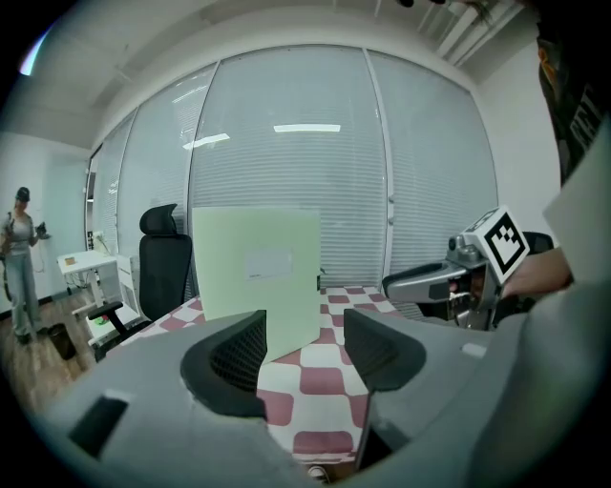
The camera is separated from pixel column 238, row 170 by 668mm.
Looking through the camera, the box at pixel column 258, row 277 is about 241mm away.
The camera is separated from pixel column 331, row 335 by 350mm.
Out of pixel column 289, row 261 and pixel column 358, row 267, the one further from the camera is pixel column 358, row 267.
